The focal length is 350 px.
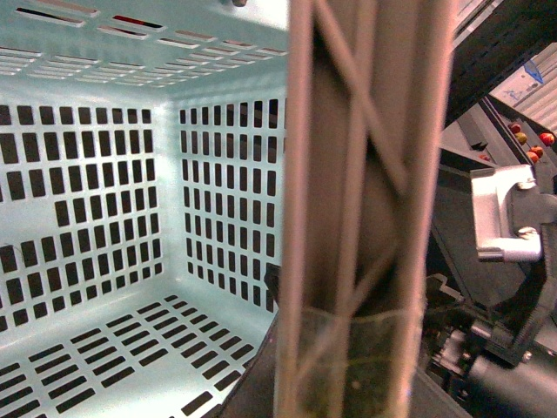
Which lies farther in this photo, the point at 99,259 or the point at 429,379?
the point at 99,259

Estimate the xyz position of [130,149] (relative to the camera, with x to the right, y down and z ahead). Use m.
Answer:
(-0.132, -0.057, 0.308)

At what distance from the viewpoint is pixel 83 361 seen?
0.264m

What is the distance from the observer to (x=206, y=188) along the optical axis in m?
0.325

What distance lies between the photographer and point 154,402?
0.797ft

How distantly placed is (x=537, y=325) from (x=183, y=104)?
29.8 cm

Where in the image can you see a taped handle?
[365,210]

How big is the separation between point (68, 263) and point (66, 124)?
11.4cm

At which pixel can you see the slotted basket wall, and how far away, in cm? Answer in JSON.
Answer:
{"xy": [97, 200], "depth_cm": 29.7}

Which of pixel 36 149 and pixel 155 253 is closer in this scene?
pixel 36 149

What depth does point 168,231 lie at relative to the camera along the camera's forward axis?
0.358 metres

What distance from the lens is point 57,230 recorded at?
0.279 m

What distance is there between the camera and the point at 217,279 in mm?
345

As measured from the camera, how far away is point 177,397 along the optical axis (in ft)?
0.817

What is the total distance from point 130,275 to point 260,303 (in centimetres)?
13.1

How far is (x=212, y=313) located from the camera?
13.04 inches

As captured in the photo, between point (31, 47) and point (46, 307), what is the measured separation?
0.708ft

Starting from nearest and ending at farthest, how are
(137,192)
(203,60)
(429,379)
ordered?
(429,379), (203,60), (137,192)

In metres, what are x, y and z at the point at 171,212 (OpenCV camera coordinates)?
(-0.108, -0.001, 0.353)
